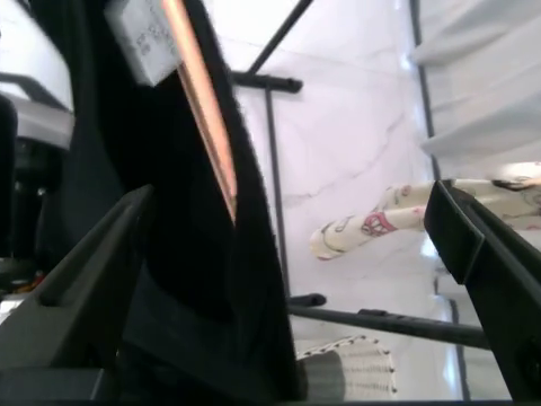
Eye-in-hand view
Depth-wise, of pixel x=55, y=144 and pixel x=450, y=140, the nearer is pixel x=55, y=144.
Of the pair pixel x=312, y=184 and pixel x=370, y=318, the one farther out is pixel x=312, y=184.
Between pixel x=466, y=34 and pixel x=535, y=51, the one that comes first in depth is pixel x=535, y=51.
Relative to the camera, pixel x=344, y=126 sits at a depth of 4.4 feet.
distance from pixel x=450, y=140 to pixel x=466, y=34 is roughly 1.3 feet
